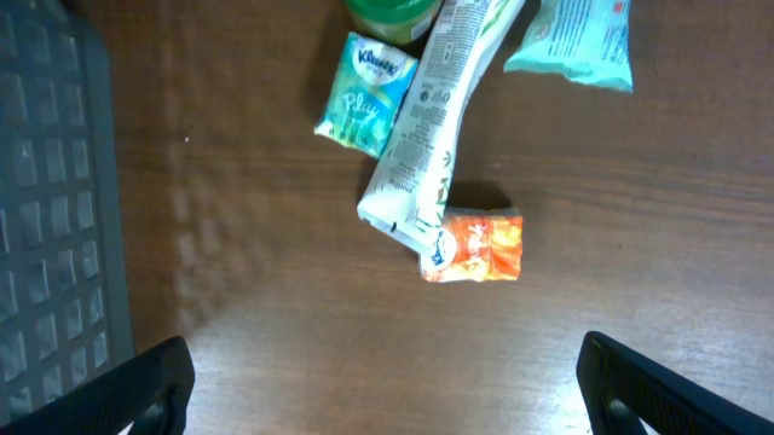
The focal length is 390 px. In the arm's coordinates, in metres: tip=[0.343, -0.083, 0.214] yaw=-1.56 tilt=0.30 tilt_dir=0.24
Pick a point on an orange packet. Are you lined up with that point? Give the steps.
Orange packet: at (477, 248)
Where the gripper would land: (405, 223)
Gap right in the picture ≈ 0.053 m
Gap up in the picture ≈ -0.020 m
Picture right, in the arm's axes = (cos(yaw), sin(yaw)) = (cos(-1.56), sin(-1.56)) = (0.011, -1.000)
Picture up, in the arm's axes = (-sin(yaw), cos(yaw)) = (1.000, 0.011)
Move = gap right · picture right + gap up · picture up = 0.053 · (0.011, -1.000) + (-0.020) · (1.000, 0.011) = (-0.019, -0.053) m
Target = tip + move = (0.343, -0.083) + (-0.019, -0.053) = (0.324, -0.136) m
Length of the move = √((-0.019)² + (-0.053)²) = 0.056 m
Lined up (within 0.02 m)? 0.056 ≥ 0.02, so no
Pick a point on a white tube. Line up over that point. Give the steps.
White tube: at (402, 206)
Where the gripper would land: (405, 223)
Gap right in the picture ≈ -0.003 m
Gap up in the picture ≈ 0.012 m
Picture right, in the arm's axes = (cos(yaw), sin(yaw)) = (cos(-1.56), sin(-1.56)) = (0.011, -1.000)
Picture up, in the arm's axes = (-sin(yaw), cos(yaw)) = (1.000, 0.011)
Move = gap right · picture right + gap up · picture up = -0.003 · (0.011, -1.000) + 0.012 · (1.000, 0.011) = (0.012, 0.003) m
Target = tip + move = (0.343, -0.083) + (0.012, 0.003) = (0.355, -0.080) m
Length of the move = √(0.012² + 0.003²) = 0.012 m
Lined up before moving (within 0.02 m)? 0.012 < 0.02, so yes
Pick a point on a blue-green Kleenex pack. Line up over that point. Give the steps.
Blue-green Kleenex pack: at (377, 68)
Where the gripper would land: (405, 223)
Gap right in the picture ≈ -0.021 m
Gap up in the picture ≈ 0.106 m
Picture right, in the arm's axes = (cos(yaw), sin(yaw)) = (cos(-1.56), sin(-1.56)) = (0.011, -1.000)
Picture up, in the arm's axes = (-sin(yaw), cos(yaw)) = (1.000, 0.011)
Move = gap right · picture right + gap up · picture up = -0.021 · (0.011, -1.000) + 0.106 · (1.000, 0.011) = (0.106, 0.022) m
Target = tip + move = (0.343, -0.083) + (0.106, 0.022) = (0.449, -0.061) m
Length of the move = √(0.106² + 0.022²) = 0.108 m
Lined up before moving (within 0.02 m)? 0.108 ≥ 0.02, so no
